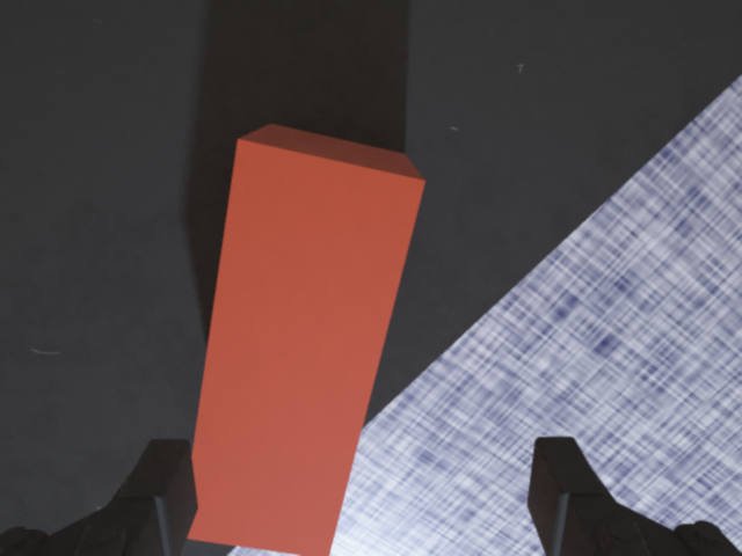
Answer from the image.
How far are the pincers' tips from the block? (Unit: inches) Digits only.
1.5

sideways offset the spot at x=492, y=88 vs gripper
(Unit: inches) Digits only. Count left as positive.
-1.6

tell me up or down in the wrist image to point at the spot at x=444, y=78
up

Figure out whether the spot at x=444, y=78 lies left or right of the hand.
right

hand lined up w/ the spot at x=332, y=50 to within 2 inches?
no

